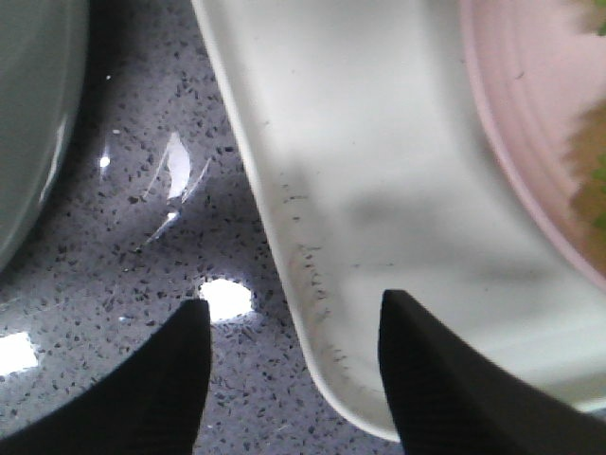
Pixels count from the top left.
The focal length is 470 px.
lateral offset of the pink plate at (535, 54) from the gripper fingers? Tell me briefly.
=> 3in to the right or so.
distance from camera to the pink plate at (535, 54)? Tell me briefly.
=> About 5in from the camera.
